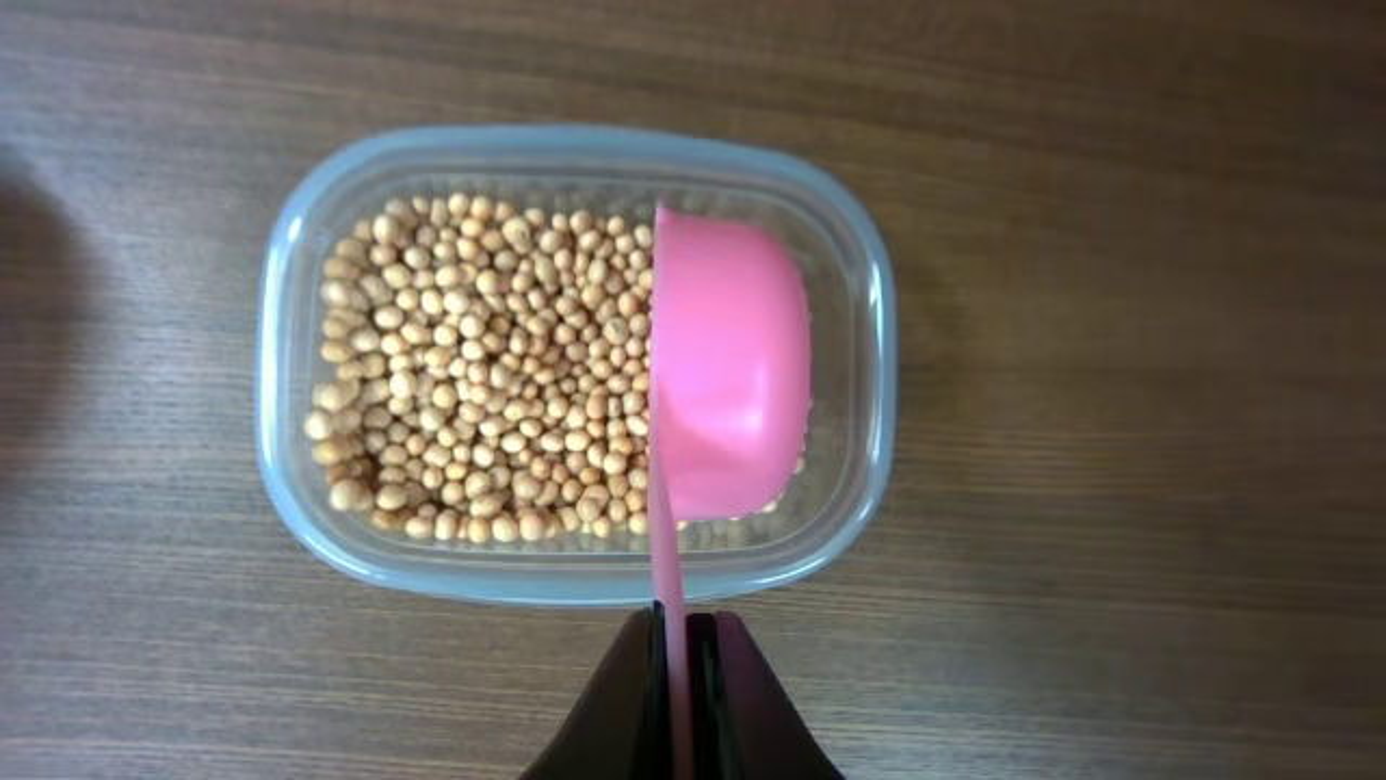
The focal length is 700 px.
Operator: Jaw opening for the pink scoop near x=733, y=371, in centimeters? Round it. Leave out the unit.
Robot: 3
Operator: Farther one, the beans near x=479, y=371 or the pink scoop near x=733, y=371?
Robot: beans
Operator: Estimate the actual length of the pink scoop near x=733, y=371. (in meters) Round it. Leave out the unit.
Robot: 0.06
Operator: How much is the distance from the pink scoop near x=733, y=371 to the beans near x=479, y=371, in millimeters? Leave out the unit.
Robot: 82
